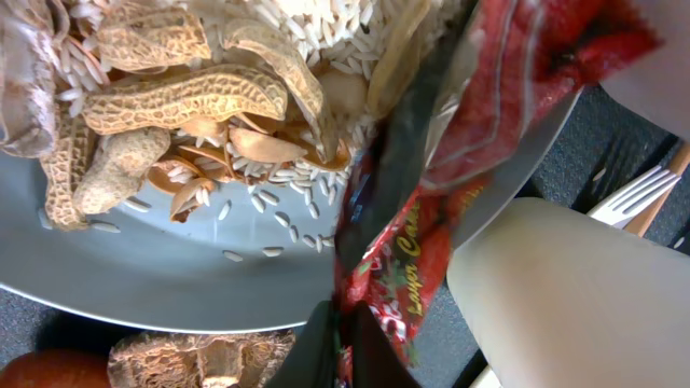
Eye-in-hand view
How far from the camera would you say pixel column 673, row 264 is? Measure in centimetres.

9.0 centimetres

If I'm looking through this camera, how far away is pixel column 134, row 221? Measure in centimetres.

10.5 centimetres

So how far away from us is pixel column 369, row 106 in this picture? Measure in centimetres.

9.2 centimetres

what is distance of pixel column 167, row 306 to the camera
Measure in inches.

4.3 inches

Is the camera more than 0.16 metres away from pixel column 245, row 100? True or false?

false

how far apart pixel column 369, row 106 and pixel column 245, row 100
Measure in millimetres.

33 millimetres

